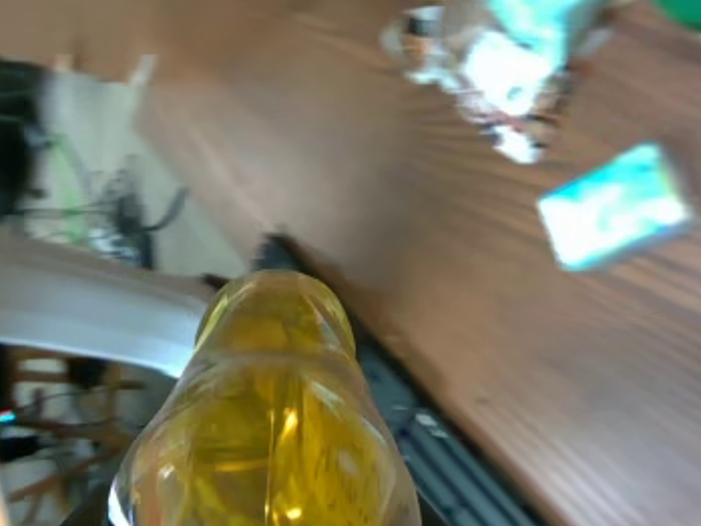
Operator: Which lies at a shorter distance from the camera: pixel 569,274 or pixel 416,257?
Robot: pixel 569,274
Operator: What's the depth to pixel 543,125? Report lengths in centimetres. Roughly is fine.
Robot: 46
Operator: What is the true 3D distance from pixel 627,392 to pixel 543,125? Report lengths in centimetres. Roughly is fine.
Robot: 18
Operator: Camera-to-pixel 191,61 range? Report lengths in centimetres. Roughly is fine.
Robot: 82
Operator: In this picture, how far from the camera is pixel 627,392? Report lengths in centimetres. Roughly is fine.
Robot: 42
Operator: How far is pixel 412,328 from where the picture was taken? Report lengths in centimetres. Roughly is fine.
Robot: 54
